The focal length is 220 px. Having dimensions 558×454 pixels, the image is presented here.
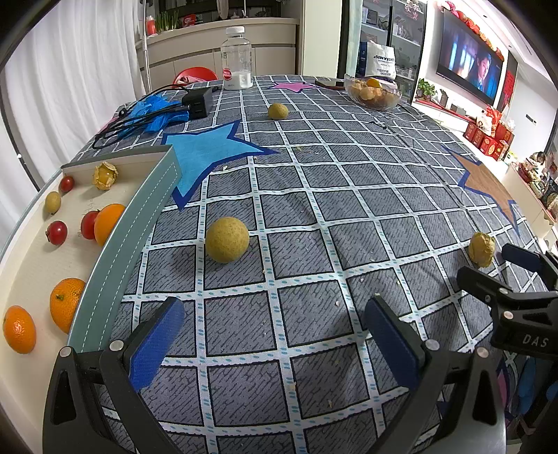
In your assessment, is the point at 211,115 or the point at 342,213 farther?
the point at 211,115

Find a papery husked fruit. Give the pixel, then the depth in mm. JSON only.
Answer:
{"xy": [104, 176], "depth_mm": 164}

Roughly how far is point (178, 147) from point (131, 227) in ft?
0.48

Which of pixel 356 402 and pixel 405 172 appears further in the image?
pixel 405 172

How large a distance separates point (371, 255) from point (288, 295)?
0.06 meters

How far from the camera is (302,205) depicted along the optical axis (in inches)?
6.29

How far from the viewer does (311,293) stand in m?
0.12

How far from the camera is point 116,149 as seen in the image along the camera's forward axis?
0.24 metres

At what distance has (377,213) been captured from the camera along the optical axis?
0.511 ft

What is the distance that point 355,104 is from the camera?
0.34 metres

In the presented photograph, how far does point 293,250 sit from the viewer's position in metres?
0.14

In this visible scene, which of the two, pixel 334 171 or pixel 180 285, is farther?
pixel 334 171

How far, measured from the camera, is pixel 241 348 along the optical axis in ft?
0.33

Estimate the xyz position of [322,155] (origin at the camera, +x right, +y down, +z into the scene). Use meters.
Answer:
(0.050, -0.086, 0.208)

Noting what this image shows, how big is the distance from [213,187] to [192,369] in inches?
5.52

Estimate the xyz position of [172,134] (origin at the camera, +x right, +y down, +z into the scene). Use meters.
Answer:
(-0.141, -0.144, 0.249)

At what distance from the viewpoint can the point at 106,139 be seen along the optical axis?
27.3 centimetres

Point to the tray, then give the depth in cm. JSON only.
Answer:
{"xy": [139, 206], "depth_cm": 12.7}

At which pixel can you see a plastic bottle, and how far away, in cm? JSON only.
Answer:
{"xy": [237, 59], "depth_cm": 33.5}

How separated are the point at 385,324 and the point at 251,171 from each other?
160 mm

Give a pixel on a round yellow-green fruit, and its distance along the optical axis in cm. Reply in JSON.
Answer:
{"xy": [226, 239], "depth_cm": 11.7}
